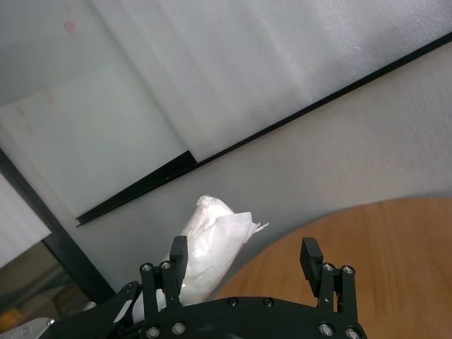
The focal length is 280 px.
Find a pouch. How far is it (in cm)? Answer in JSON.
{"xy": [209, 246], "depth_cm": 20.1}
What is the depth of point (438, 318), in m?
0.314
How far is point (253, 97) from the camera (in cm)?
58.9
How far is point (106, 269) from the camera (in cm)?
202.2
